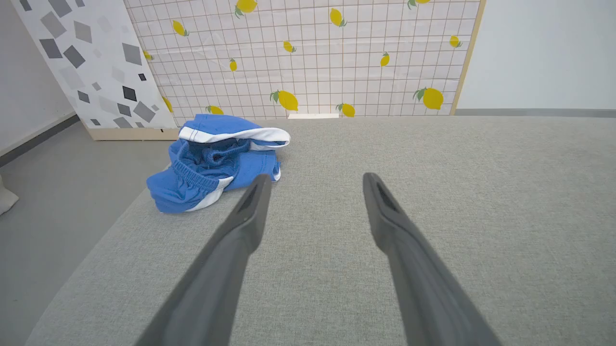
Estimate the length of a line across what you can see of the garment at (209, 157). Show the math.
Physical span ≈ 18.9 cm
Edges: (147, 181), (284, 130)
Apparent span = √((284 - 147)² + (181 - 130)²) = 146 px
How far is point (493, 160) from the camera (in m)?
0.33
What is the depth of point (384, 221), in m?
0.08
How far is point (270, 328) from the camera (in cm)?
19.6
